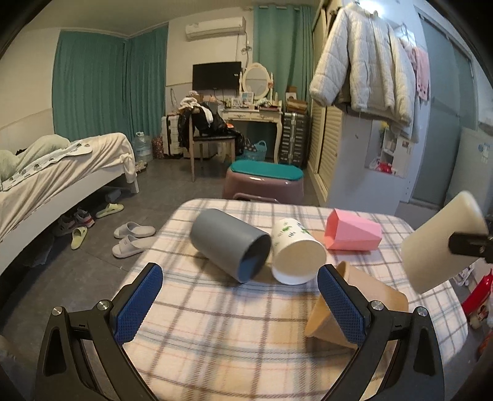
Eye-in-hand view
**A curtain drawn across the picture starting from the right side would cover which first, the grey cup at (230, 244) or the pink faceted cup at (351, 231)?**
the pink faceted cup

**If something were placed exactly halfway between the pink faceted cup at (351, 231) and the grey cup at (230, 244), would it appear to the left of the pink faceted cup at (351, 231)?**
yes

